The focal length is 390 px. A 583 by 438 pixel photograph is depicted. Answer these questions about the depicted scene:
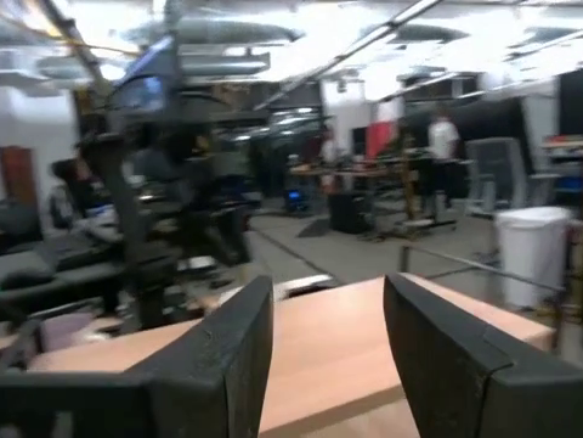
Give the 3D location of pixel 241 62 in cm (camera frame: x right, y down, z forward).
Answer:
(-59.4, -184.6, 464.1)

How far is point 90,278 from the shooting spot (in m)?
0.941

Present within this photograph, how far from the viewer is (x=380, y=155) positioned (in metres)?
4.368

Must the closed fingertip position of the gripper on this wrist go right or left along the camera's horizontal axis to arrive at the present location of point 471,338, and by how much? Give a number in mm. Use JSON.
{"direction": "right", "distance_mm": 20}

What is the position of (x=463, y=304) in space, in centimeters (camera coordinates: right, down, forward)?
(16.0, 8.0, 36.2)

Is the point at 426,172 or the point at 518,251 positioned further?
the point at 426,172

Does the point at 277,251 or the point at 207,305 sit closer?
the point at 207,305

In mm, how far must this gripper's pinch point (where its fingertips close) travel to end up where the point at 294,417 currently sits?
169

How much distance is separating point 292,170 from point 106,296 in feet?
13.852

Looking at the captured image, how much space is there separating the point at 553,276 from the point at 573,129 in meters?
0.950

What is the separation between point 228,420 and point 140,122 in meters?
0.555

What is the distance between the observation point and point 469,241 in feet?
12.236

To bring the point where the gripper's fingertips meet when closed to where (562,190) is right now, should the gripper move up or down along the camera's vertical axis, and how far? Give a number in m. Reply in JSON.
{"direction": "up", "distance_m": 0.240}

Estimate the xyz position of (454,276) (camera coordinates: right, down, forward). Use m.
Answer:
(1.242, 0.438, 2.959)

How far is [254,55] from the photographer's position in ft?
15.258

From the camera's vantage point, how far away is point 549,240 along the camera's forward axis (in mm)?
2311

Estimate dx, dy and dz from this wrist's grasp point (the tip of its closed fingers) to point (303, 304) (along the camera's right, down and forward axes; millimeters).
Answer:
(1, 73, 311)

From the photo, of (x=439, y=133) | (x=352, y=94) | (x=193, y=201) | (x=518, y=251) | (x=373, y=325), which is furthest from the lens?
(x=352, y=94)

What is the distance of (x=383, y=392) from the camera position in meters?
0.259

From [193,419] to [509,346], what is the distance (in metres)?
0.052

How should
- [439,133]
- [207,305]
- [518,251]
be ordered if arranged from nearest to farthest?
[207,305], [518,251], [439,133]

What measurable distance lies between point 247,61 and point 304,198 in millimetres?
1808

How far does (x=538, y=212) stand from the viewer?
2.461 meters

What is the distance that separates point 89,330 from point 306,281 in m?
0.472

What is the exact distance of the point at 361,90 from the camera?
16.198 feet

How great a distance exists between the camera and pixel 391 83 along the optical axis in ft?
16.047
